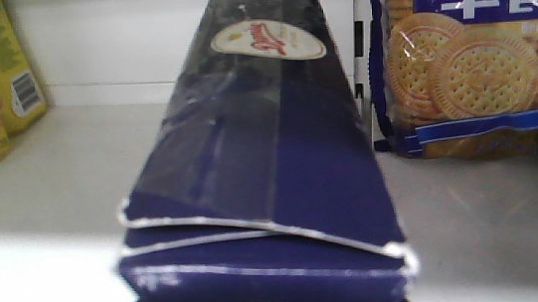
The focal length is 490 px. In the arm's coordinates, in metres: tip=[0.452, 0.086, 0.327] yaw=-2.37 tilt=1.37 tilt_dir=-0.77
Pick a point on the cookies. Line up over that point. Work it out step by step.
Cookies: pixel (265, 167)
Spot straight below the gripper: (265, 266)
Offset right in the image ≈ 0.005 m
Offset up in the image ≈ -0.023 m (measured in the arm's xy plane; from this camera angle, the point appears above the landing spot)
Image right, in the arm's axes = (cos(yaw), sin(yaw)) = (cos(-2.37), sin(-2.37)) = (-0.717, -0.697)
Image up, in the arm's axes = (-sin(yaw), cos(yaw)) = (0.697, -0.717)
Move = offset right · image right + offset up · image up = 0.005 · (-0.717, -0.697) + (-0.023) · (0.697, -0.717) = (-0.020, 0.013) m
Target = tip + move = (0.452, 0.086) + (-0.020, 0.013) = (0.432, 0.099) m
Distance to move = √((-0.020)² + 0.013²) = 0.024 m
Lined up before moving (within 0.02 m)? 0.024 ≥ 0.02, so no
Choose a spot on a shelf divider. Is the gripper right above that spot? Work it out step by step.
Shelf divider: pixel (359, 39)
Spot straight below the gripper: (265, 266)
Offset right in the image ≈ 0.066 m
Offset up in the image ≈ 0.263 m
Image right, in the arm's axes = (cos(yaw), sin(yaw)) = (cos(-2.37), sin(-2.37)) = (-0.717, -0.697)
Image up, in the arm's axes = (-sin(yaw), cos(yaw)) = (0.697, -0.717)
Move = offset right · image right + offset up · image up = 0.066 · (-0.717, -0.697) + 0.263 · (0.697, -0.717) = (0.136, -0.235) m
Target = tip + move = (0.452, 0.086) + (0.136, -0.235) = (0.588, -0.149) m
Distance to move = √(0.136² + (-0.235)²) = 0.272 m
Lined up (within 0.02 m)? 0.272 ≥ 0.02, so no
